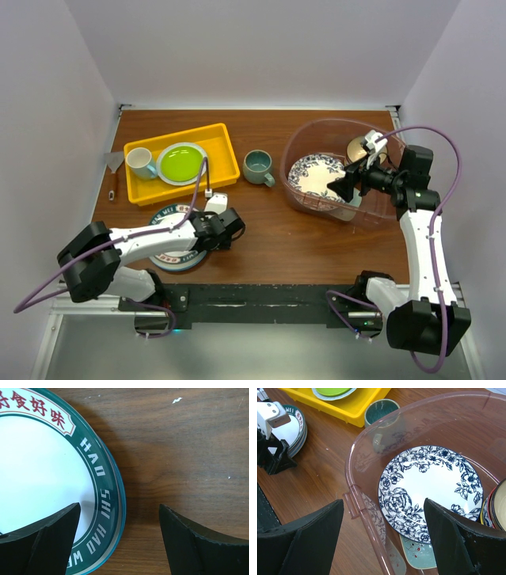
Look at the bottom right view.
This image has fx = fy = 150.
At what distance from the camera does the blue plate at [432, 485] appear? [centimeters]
That's 34.4 centimeters.

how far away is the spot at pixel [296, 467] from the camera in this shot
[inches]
Approximately 18.3 inches.

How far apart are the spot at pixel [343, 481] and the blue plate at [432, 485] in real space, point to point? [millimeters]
Just about 236 millimeters.

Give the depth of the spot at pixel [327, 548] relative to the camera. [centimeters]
Depth: 10.7 centimeters.

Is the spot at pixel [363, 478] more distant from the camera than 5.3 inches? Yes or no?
Yes

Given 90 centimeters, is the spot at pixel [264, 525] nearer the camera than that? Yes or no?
Yes

